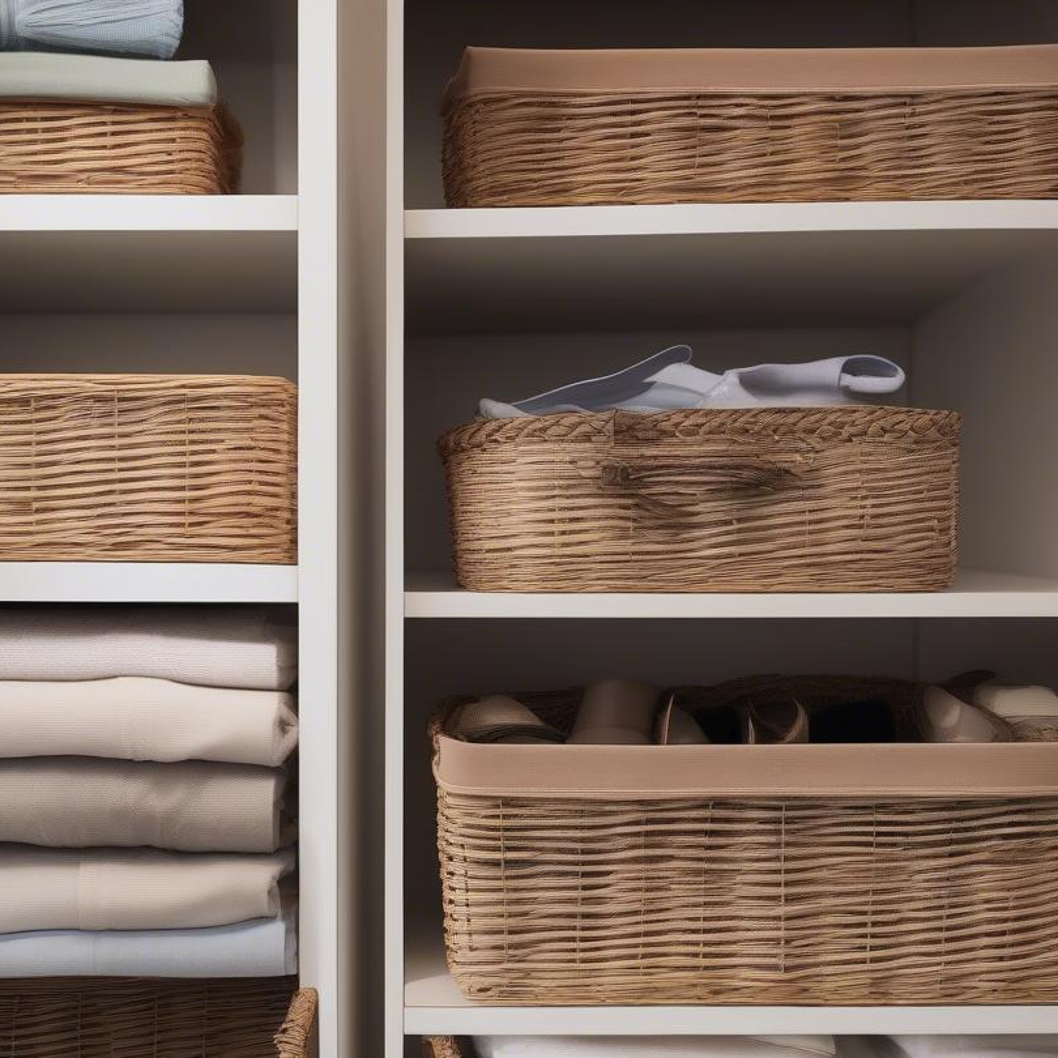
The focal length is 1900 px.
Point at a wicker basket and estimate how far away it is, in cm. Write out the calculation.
Position in the image: (705, 499)
Opposite edges: (452, 503), (954, 499)
Span in pixels = √((954 − 452)² + (503 − 499)²) = 502 px
Actual span ≈ 34.0 cm
Depth = focal length × actual span ÷ span in pixels = 1900 × 34.0 ÷ 502 = 128.7 cm
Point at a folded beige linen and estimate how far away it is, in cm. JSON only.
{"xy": [4, 890], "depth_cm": 128.3}
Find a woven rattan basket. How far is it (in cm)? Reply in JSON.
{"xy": [42, 468], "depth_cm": 127.9}
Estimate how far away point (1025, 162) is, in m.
1.290
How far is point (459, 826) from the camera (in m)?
1.286
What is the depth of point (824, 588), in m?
1.293
